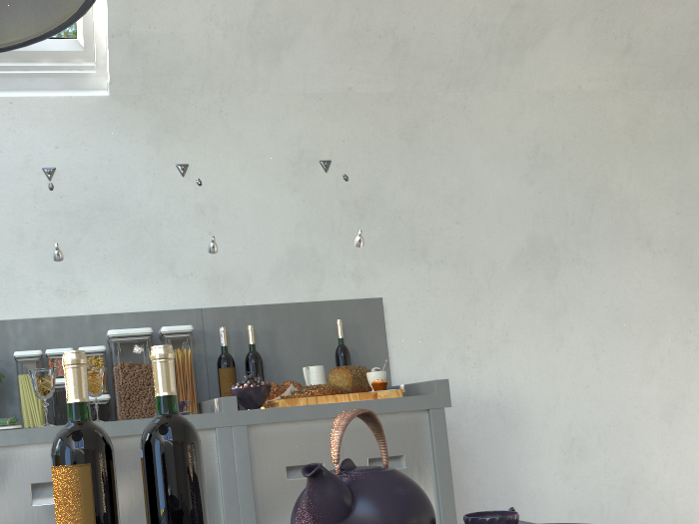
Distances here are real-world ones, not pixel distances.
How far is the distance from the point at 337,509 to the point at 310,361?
2.42m

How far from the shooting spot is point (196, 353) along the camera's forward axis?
3.42 m

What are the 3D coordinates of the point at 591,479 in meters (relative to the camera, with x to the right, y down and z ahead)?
(1.04, 0.95, 3.85)

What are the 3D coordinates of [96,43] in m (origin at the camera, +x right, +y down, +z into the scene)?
(-0.99, -0.86, 3.47)

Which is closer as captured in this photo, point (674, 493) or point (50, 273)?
point (50, 273)

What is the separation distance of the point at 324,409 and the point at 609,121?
210 centimetres

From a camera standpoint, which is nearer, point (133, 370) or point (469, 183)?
point (133, 370)

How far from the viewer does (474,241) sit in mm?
3898

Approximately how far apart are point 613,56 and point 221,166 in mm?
1827

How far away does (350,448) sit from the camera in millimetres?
2987

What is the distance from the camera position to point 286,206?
3.66 m

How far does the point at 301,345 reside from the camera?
140 inches

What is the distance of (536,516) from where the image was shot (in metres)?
3.74

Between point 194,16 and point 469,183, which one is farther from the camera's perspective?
point 469,183

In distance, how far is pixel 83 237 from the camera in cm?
338

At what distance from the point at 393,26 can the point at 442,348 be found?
52.5 inches

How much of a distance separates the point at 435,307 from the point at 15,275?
1.73 metres

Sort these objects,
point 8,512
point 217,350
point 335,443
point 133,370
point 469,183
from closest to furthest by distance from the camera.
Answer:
1. point 335,443
2. point 8,512
3. point 133,370
4. point 217,350
5. point 469,183

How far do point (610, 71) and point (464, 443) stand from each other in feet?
5.91

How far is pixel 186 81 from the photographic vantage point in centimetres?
359

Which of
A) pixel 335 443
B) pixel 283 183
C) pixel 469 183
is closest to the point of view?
pixel 335 443

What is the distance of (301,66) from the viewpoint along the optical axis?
3709 mm

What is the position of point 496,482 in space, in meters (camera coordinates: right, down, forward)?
(0.62, 0.94, 3.72)
